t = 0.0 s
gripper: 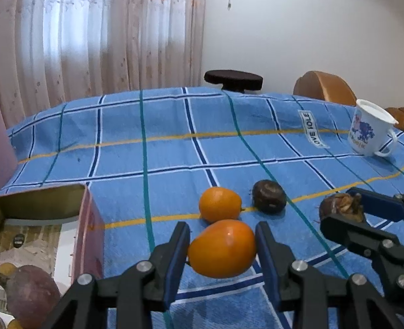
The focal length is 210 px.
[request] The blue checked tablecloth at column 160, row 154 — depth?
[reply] 28.6 centimeters
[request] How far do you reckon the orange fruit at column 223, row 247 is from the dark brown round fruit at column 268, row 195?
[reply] 11.0 centimeters
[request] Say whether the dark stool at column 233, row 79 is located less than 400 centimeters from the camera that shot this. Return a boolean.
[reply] True
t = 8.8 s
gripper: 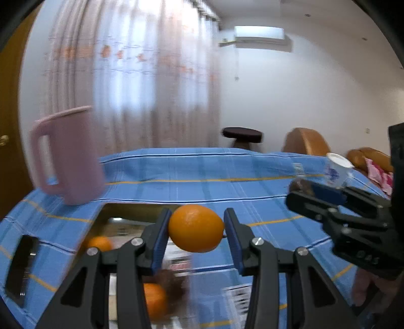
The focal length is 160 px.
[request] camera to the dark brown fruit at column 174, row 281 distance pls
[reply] 12.7 centimeters
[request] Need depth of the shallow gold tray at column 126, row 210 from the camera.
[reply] 23.5 centimeters
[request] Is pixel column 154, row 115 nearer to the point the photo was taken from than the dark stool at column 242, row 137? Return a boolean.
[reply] True
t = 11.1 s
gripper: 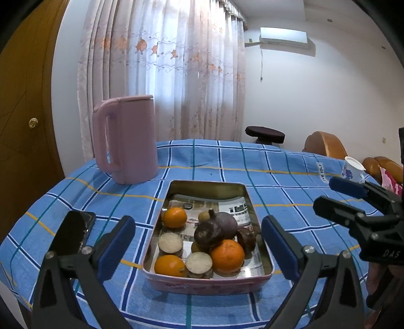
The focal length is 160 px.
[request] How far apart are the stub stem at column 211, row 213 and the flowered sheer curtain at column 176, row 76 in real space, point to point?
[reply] 130.3 centimeters
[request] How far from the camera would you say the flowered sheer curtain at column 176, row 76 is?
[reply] 114.2 centimeters
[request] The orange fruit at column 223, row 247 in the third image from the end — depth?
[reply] 9.8 centimeters
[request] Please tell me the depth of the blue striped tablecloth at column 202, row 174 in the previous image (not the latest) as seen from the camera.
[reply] 40.2 centimeters
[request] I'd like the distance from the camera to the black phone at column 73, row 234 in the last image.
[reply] 19.0 centimeters
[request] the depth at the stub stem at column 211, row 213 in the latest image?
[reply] 21.4 centimeters
